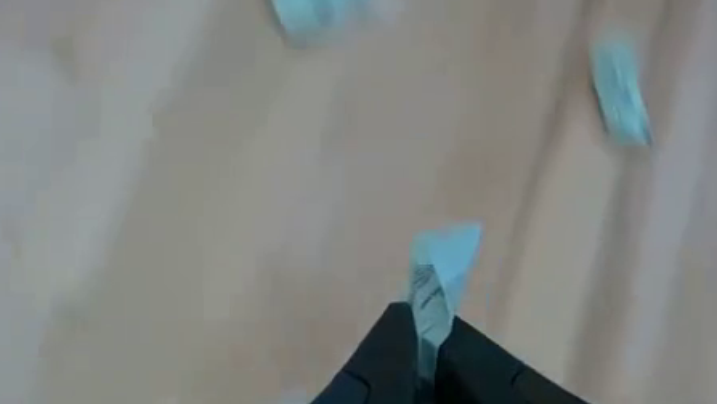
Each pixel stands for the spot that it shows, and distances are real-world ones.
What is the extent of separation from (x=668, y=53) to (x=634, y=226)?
10.6cm

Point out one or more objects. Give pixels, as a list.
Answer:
- packet [443, 260]

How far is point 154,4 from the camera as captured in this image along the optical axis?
263 millimetres

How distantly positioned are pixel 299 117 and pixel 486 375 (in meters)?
0.208

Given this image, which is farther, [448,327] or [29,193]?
[29,193]

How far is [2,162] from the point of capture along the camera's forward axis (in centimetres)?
23.8

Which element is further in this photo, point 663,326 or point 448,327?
point 663,326

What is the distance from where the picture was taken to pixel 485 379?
0.229 ft

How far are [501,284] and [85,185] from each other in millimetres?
206

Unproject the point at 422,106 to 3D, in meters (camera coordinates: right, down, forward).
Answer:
(0.034, -0.049, 0.274)

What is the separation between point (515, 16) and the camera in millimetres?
292

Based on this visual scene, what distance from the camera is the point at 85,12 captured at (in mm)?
257

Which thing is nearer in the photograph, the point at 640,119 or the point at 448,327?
the point at 448,327

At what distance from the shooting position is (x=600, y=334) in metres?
0.264

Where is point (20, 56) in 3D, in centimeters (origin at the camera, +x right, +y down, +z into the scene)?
(-16.0, -6.8, 24.8)

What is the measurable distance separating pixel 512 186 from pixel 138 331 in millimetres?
196

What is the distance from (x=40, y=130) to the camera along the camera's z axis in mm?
243

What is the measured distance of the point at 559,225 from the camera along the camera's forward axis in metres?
0.272
